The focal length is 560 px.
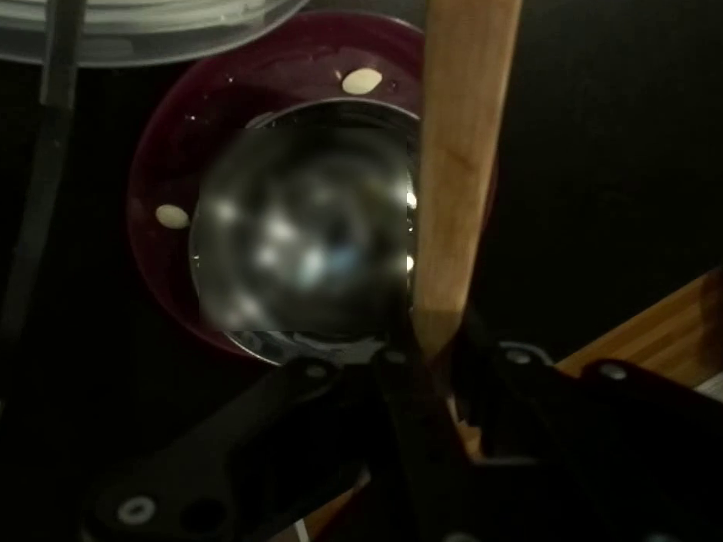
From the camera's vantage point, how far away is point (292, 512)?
0.363 feet

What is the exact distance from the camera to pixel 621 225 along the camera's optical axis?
378 millimetres

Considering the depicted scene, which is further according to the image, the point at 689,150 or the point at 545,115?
the point at 689,150

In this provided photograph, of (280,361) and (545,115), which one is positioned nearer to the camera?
(280,361)

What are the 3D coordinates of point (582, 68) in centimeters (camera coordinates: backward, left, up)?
(-30.6, -11.5, 10.6)

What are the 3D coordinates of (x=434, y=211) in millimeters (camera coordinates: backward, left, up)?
(-123, -15, 13)

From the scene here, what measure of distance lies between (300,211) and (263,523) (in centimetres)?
15.8

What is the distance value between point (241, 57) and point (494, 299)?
0.732 feet

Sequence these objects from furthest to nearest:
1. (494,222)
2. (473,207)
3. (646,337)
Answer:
(646,337), (494,222), (473,207)

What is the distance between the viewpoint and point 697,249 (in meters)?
0.415

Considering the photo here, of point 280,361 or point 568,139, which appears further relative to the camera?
point 568,139

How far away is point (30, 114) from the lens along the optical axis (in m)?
0.226

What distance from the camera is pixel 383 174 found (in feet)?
0.773

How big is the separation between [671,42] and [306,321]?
0.810 feet

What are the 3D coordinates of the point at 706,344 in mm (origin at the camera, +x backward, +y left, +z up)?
(-1865, -1079, -233)

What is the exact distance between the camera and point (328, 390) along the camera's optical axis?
11.5 centimetres

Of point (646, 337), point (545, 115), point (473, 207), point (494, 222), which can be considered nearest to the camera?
point (473, 207)

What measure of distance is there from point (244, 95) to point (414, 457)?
0.664 feet

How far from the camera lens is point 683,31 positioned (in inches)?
12.40

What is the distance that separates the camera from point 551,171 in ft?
1.103

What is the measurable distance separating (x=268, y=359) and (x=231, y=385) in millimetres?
106

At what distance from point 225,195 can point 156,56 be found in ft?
0.234

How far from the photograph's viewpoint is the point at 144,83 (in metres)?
0.235
